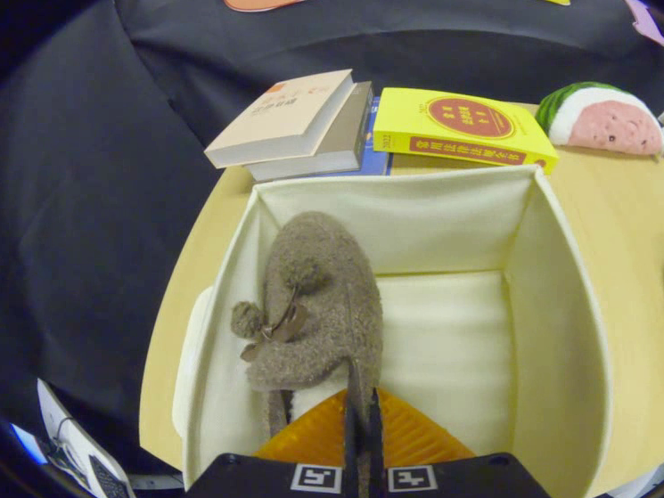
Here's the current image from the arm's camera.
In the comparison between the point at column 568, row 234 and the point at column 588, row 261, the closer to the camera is the point at column 568, row 234.
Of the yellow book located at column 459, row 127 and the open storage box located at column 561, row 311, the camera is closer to the open storage box.
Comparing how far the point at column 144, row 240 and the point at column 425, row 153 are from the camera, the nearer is the point at column 425, row 153.
